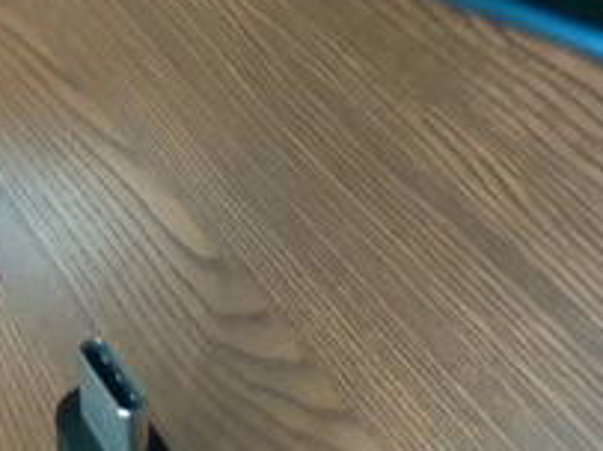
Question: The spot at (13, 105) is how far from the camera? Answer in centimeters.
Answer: 57.3 centimetres.

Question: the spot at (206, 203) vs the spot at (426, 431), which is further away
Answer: The spot at (206, 203).

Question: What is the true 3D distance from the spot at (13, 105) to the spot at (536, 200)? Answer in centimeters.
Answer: 33.6 centimetres.

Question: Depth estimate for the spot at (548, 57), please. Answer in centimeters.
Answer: 37.7 centimetres.

